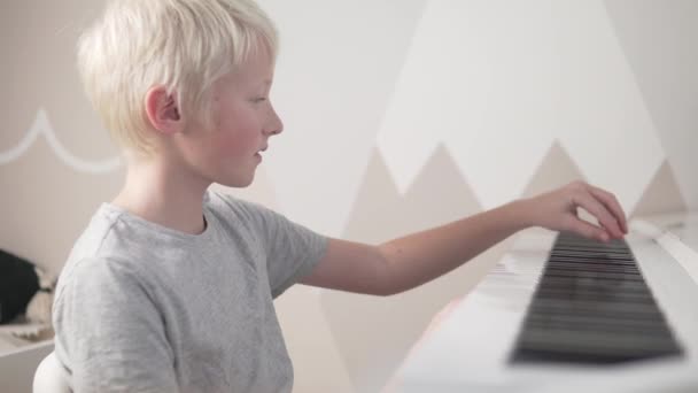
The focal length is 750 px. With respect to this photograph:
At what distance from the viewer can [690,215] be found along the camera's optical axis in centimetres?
137

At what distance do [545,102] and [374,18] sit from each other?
425 millimetres

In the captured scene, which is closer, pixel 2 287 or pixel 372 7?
pixel 372 7

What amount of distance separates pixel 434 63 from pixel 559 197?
0.65m

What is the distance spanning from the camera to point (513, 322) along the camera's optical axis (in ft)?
1.62

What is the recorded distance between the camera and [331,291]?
1.80m

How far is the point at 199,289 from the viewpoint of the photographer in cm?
90

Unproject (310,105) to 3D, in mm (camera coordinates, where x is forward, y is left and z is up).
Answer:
(1763, 90, 214)

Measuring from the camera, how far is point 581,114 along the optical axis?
1.49 metres

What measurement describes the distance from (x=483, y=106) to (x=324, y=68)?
393mm

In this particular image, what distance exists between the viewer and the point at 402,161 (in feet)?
5.52

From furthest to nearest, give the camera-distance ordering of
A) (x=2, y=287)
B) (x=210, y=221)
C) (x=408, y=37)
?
(x=2, y=287)
(x=408, y=37)
(x=210, y=221)

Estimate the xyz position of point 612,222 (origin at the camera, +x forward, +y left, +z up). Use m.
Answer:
(1.01, -0.35, -0.03)

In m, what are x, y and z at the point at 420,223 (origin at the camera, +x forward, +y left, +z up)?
(1.67, -0.16, -0.06)

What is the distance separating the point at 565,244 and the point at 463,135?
0.61m

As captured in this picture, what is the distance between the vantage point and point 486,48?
156 centimetres

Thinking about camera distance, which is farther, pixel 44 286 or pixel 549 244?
pixel 44 286

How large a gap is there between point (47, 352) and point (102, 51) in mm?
1171

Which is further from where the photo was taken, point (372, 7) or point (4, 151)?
point (4, 151)

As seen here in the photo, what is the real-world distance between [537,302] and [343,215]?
1194mm

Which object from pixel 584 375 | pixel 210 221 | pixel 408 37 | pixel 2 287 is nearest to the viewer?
pixel 584 375

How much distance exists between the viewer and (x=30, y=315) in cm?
216

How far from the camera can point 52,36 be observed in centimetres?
217
